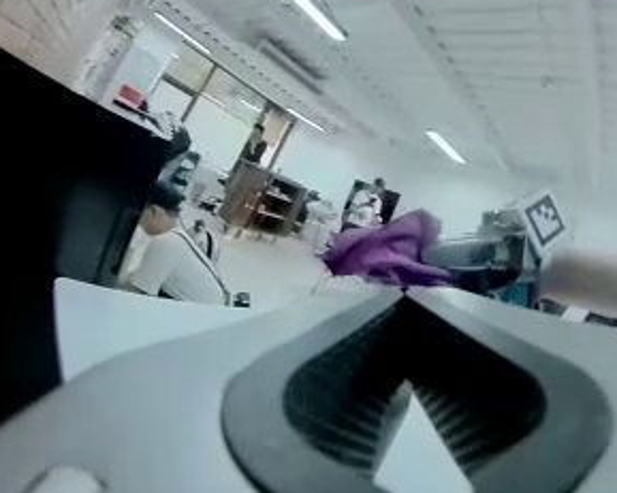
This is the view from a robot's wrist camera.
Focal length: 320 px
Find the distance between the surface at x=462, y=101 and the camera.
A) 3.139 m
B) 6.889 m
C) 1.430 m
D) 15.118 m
A)

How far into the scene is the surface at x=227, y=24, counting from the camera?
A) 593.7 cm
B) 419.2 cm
B)

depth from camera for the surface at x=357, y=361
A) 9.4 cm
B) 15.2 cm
A)

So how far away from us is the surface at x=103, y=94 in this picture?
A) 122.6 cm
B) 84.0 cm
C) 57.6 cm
C)

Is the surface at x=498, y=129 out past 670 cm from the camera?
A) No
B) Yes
A)

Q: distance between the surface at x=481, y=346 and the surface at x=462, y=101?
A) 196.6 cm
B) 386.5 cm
B)

